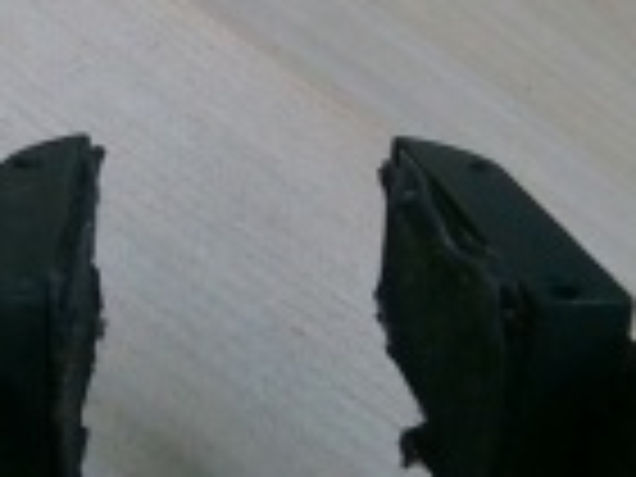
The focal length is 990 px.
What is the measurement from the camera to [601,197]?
177 millimetres

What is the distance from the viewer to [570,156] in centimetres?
17.9

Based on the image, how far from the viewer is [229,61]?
16.5cm

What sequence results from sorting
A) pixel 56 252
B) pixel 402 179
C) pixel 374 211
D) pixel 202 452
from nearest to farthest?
pixel 56 252, pixel 402 179, pixel 202 452, pixel 374 211

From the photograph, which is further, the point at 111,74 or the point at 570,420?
the point at 111,74

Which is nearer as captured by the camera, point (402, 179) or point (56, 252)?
point (56, 252)

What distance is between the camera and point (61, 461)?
0.252ft

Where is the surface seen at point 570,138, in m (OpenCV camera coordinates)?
(0.043, -0.018, 0.180)

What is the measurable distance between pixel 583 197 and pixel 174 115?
0.232 ft

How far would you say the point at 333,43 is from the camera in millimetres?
173

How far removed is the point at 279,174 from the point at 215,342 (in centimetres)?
3.0

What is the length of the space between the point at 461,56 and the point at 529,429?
111 mm

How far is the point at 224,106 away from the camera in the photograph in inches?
6.35

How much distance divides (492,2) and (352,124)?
4.1 cm

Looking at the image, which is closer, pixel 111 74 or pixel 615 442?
pixel 615 442

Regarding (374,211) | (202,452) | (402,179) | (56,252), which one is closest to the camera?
(56,252)

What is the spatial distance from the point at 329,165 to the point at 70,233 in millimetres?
84

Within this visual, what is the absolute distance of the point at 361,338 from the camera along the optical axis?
0.154 meters

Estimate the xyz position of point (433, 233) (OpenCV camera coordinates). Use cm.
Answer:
(1.0, -0.1, 9.1)

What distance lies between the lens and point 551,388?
7.8cm

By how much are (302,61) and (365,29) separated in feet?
0.047

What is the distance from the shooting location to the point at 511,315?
7.8 centimetres

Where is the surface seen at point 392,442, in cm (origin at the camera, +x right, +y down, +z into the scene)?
(1.0, 2.9, 14.9)
